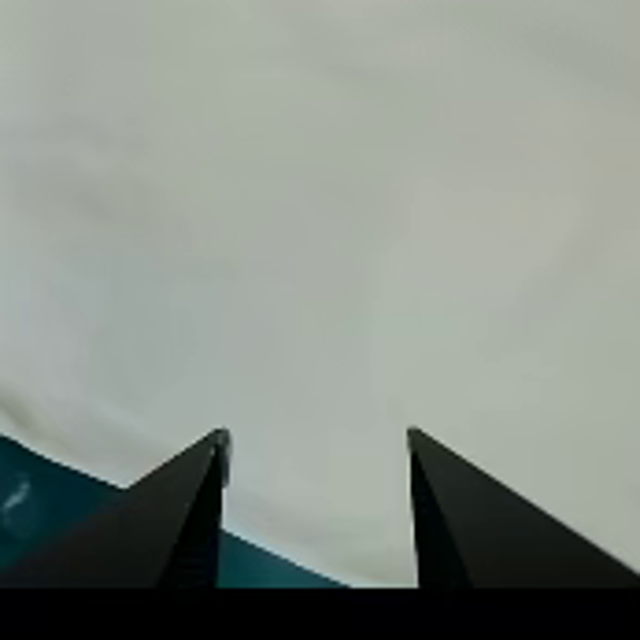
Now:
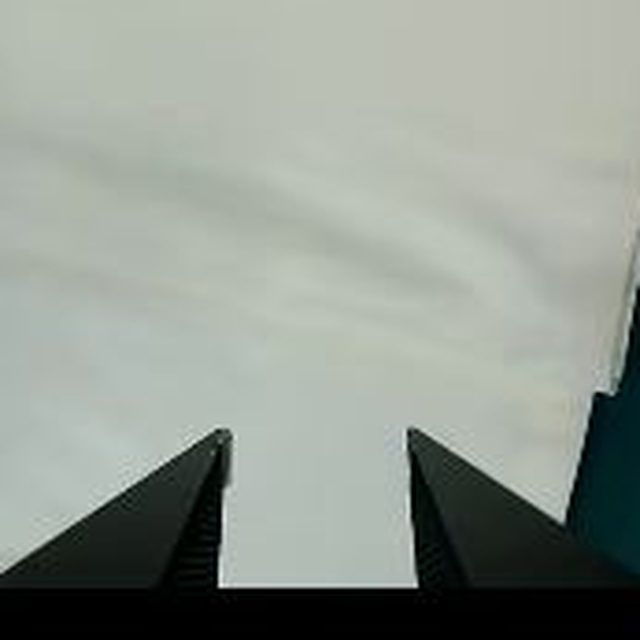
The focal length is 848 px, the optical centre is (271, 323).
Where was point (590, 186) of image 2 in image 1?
out of view
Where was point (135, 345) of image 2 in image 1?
[317, 460]
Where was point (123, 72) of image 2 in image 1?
[327, 204]
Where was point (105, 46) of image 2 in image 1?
[312, 180]
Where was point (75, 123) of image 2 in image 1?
[279, 248]
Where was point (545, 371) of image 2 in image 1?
out of view
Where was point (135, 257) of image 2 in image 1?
[324, 375]
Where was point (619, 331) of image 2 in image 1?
out of view
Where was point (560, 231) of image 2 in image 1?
out of view
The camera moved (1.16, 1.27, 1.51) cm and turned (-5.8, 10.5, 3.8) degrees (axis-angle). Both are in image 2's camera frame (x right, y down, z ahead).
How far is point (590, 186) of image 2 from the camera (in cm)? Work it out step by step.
Match in image 1: out of view, so can't triangulate
Estimated depth ≈ 28.5 cm
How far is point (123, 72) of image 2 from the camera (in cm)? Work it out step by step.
Match in image 1: (327, 204)
Lens distortion: small
Without the rotation = (327, 204) rotated by (5.8, -10.5, -3.8) degrees = (159, 115)
Parallax in y = 115 - 72 = 43 px
Pixels from centre = 115 - 323 = -208 px
Depth = (focal length · move down - pixels from centre · move ahead) / parallax = (848 · 1.27 - (-208) · 1.51) / 43 = (1076.96 - (-314.08)) / 43 = 1391.04 / 43 = 32.3 cm
